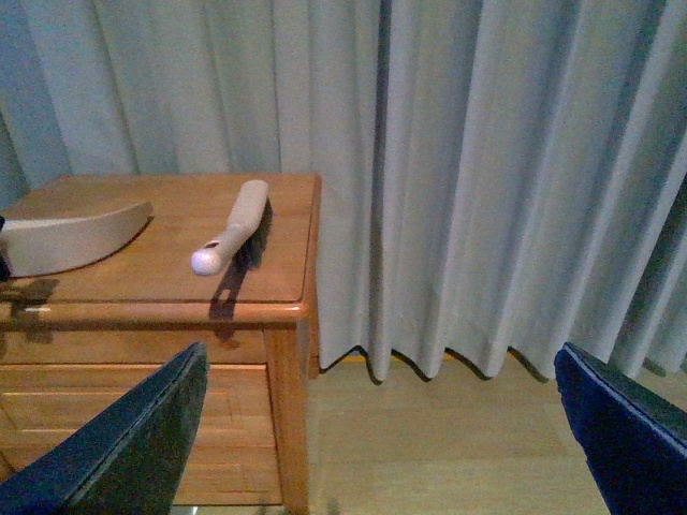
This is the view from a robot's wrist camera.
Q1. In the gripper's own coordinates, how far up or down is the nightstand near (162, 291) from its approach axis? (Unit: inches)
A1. down: 7.7

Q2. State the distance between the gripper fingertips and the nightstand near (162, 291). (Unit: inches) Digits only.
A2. 16.8

